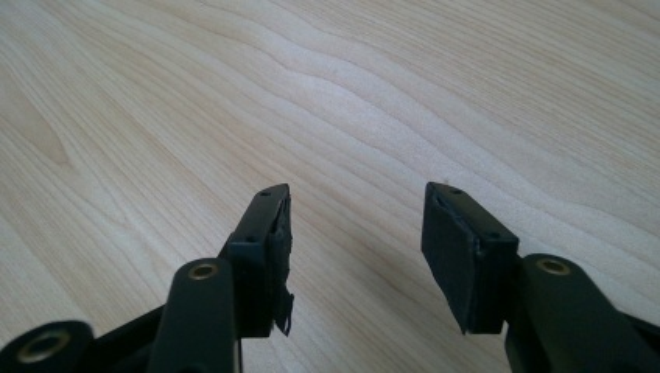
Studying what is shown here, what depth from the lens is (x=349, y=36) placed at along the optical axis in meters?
0.171

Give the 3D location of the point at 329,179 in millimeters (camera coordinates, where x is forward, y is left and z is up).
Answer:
(149, 0, 3)

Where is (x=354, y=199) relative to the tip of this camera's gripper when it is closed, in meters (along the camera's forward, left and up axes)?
(0.033, -0.002, 0.001)

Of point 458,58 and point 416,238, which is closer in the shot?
point 416,238

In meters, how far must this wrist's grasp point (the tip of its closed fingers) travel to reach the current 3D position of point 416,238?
0.039

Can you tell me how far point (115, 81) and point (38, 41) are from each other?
0.066 metres

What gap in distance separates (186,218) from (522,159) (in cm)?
14.8

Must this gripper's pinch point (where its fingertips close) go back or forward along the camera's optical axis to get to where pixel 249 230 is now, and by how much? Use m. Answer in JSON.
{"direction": "back", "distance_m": 0.038}

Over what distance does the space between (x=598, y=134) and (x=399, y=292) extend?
10.6 cm

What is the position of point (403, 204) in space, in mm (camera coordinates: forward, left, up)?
(142, -31, -8)

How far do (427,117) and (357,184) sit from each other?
4.4cm

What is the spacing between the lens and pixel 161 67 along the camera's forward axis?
0.593 feet

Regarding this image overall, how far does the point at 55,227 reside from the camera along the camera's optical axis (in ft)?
0.526

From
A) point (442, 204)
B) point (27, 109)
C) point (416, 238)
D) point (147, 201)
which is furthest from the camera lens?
point (27, 109)

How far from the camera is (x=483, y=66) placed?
0.512 ft

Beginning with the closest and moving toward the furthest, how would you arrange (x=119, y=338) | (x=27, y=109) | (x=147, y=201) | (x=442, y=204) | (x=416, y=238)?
(x=119, y=338) → (x=442, y=204) → (x=416, y=238) → (x=147, y=201) → (x=27, y=109)

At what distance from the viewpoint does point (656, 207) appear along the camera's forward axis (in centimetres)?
12.9

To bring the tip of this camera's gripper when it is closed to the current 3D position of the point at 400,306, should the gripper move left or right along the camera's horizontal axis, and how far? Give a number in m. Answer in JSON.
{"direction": "right", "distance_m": 0.019}

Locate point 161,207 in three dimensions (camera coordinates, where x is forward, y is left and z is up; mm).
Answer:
(156, 78, -10)

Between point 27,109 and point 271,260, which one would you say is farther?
point 27,109

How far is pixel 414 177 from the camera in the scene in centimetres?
14.4

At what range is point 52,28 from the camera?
0.201 m

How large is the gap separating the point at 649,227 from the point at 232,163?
0.171m

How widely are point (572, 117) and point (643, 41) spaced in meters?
0.050

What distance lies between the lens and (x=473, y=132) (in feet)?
0.483

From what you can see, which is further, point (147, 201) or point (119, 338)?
point (147, 201)

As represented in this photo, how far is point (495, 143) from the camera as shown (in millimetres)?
144
